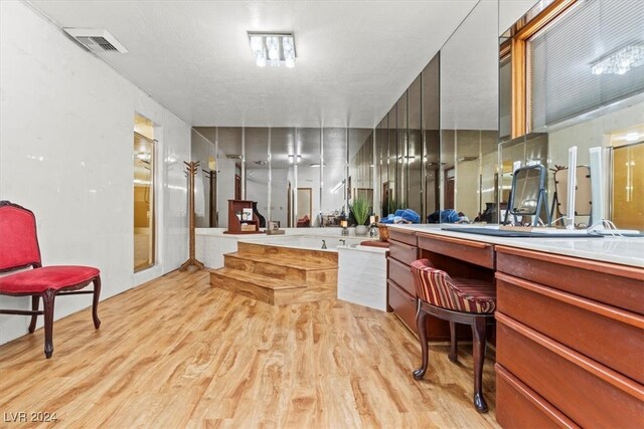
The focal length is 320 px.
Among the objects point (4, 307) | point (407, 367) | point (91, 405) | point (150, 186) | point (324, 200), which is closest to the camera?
point (91, 405)

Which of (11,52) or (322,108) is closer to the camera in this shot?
(11,52)

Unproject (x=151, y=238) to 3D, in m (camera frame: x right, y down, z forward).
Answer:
(-2.66, 0.38, 5.07)

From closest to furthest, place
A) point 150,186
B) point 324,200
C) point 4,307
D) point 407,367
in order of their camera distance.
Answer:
point 407,367, point 4,307, point 150,186, point 324,200

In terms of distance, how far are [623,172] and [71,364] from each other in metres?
3.42

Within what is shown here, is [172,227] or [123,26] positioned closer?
[123,26]

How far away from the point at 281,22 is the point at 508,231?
2.57 m

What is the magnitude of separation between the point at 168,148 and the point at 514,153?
16.4 ft

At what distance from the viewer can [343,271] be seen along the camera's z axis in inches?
146

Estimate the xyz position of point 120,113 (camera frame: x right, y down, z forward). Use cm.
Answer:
(-249, -126, 401)

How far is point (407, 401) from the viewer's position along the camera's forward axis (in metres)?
1.68

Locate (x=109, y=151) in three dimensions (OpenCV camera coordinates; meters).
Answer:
(-2.47, -0.74, 3.77)

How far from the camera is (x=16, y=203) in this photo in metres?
2.53

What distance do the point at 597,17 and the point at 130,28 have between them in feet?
11.9

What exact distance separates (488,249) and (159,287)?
13.7 ft

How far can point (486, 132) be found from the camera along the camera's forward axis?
2.80 metres

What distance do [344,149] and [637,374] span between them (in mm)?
6511

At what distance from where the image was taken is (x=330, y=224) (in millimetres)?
6914

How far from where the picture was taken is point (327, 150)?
718 centimetres

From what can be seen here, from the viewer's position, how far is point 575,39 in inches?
81.7

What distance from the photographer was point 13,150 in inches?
98.3

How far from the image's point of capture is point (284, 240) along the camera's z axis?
617cm
